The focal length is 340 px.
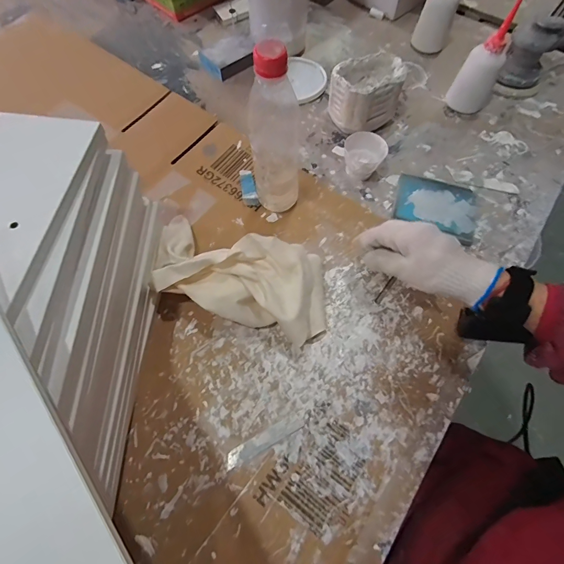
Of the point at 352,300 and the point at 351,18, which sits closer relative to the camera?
the point at 352,300

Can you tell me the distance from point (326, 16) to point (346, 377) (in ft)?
2.432

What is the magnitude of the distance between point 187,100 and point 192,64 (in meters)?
0.125

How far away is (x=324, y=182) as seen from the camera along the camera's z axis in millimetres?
542

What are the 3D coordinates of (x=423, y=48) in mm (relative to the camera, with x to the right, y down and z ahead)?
(282, -465, 674)

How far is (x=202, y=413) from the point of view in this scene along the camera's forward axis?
0.392 metres

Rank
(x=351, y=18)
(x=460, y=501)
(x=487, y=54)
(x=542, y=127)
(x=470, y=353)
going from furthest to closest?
(x=351, y=18) > (x=542, y=127) > (x=487, y=54) > (x=470, y=353) > (x=460, y=501)

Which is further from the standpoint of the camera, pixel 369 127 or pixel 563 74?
pixel 563 74

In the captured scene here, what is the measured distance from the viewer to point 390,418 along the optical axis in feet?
1.276

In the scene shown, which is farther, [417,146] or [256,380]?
[417,146]

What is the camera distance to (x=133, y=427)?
0.385 metres

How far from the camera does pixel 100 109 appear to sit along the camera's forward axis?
1.877 feet

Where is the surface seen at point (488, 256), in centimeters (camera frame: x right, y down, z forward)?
(29.4, -3.7, 48.1)

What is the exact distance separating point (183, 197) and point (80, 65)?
13.12 inches

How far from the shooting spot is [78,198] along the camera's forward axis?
0.315 metres

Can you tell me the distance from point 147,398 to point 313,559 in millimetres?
241

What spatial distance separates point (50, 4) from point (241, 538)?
1.035 m

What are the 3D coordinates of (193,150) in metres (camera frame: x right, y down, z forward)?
(-0.146, -0.216, 0.555)

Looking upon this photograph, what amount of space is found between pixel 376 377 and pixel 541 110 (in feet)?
1.946

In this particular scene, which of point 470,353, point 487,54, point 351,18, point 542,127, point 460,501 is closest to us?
point 460,501

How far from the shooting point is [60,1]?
72.7 centimetres

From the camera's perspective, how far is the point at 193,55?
0.651m

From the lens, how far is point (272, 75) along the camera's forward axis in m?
0.319
